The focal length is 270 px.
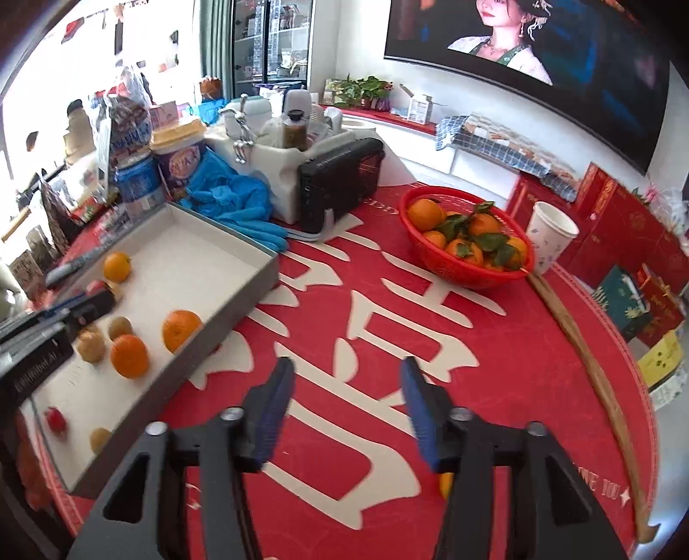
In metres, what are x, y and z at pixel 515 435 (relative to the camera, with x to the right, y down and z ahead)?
(0.051, 0.043, 0.060)

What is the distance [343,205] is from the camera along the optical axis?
31.0cm

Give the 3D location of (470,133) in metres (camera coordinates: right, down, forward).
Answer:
(0.643, -0.835, 1.087)

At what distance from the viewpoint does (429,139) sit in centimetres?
129.4

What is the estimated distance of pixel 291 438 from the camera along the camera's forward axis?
0.522ft

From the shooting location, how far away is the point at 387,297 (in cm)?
24.9

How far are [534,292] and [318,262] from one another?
267 mm

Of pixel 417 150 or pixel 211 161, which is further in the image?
pixel 417 150

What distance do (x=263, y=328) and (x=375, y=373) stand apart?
9.9 centimetres

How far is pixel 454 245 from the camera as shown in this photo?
9.23 inches

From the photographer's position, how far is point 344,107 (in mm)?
1518

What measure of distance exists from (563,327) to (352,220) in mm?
296

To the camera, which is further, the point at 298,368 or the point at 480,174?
the point at 480,174

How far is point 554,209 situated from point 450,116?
1.347 meters

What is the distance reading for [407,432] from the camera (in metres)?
0.167

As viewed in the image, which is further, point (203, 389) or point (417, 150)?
point (417, 150)

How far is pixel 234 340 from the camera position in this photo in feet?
0.672

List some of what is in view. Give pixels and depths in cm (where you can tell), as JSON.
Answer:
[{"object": "wooden stick", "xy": [594, 379]}, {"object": "paper cup", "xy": [551, 237], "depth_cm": 25.3}, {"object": "black radio", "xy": [340, 185], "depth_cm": 27.9}, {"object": "small orange", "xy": [446, 483]}]
